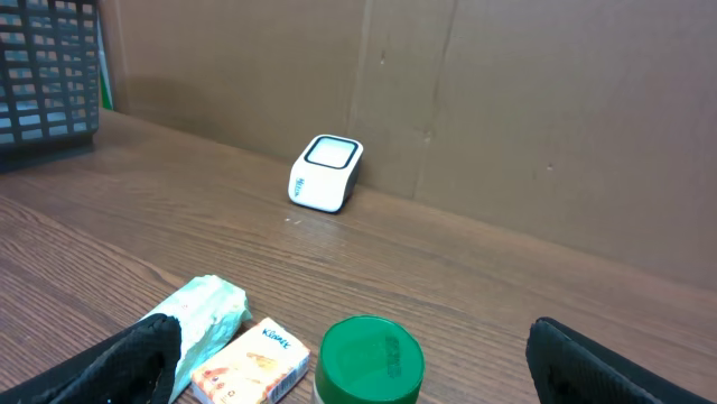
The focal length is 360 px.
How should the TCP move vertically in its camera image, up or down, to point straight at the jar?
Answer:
Down
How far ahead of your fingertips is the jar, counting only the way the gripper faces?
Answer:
83 millimeters
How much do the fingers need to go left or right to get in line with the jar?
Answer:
8 millimeters to the right
